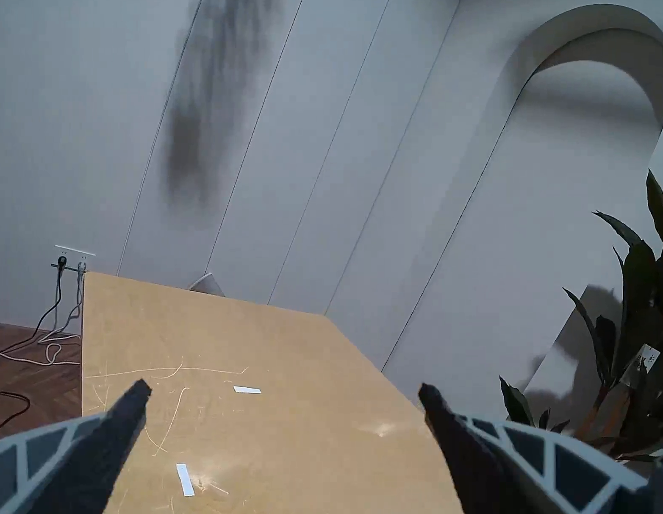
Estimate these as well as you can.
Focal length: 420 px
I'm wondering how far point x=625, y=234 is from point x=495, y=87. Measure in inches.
41.3 inches
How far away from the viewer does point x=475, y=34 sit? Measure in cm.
204.4 centimetres
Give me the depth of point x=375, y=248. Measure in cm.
227.2 centimetres
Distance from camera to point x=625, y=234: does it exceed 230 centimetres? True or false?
false
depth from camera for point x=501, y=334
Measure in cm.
178.6 centimetres
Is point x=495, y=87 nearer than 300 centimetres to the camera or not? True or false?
true
